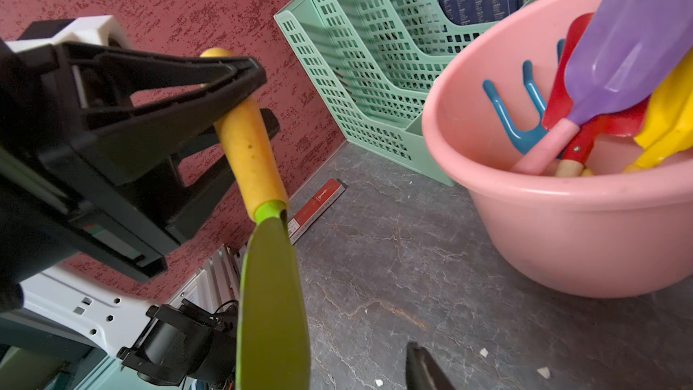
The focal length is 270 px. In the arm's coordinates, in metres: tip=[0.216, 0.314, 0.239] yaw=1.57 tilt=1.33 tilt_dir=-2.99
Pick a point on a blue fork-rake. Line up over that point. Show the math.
Blue fork-rake: at (509, 121)
Spot straight below the gripper: below the image
Gap right in the image ≈ 0.126 m
Gap up in the image ≈ 0.222 m
Image right, in the arm's axes = (cos(yaw), sin(yaw)) = (cos(1.57), sin(1.57)) = (0.001, 1.000)
Image up, in the arm's axes = (-sin(yaw), cos(yaw)) = (-1.000, 0.001)
Move = gap right × image right + gap up × image up = 0.126 × (0.001, 1.000) + 0.222 × (-1.000, 0.001) = (-0.222, 0.126) m
Target = tip + move = (0.216, 0.314) + (-0.222, 0.126) = (-0.006, 0.440) m
Distance to move = √((-0.222)² + 0.126²) = 0.255 m
Lined up to begin with (within 0.02 m)? 0.255 ≥ 0.02, so no
